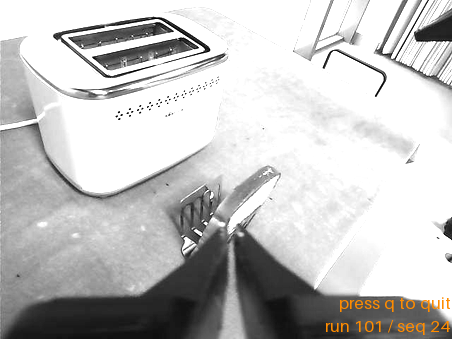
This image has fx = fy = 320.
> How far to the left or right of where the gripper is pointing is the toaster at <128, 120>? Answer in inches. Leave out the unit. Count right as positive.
-5
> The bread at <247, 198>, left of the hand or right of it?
right
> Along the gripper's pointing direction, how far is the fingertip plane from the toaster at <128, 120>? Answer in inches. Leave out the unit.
10
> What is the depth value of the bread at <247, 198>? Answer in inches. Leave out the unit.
13
